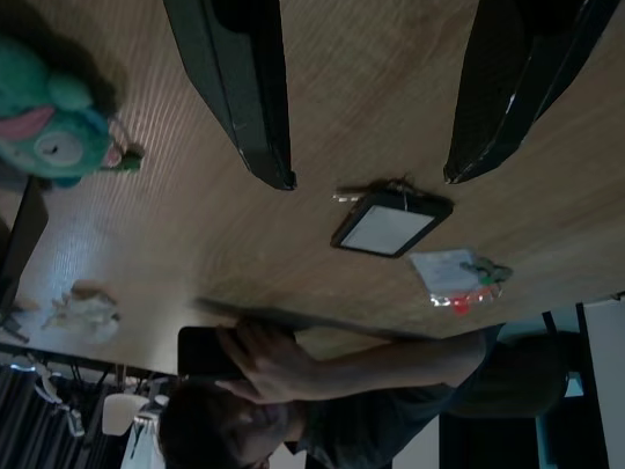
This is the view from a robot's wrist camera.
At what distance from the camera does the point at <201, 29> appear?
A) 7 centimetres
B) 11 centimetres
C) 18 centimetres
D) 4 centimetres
A
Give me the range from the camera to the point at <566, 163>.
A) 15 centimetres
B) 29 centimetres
B
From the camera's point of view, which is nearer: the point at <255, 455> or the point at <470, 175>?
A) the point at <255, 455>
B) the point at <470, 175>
B
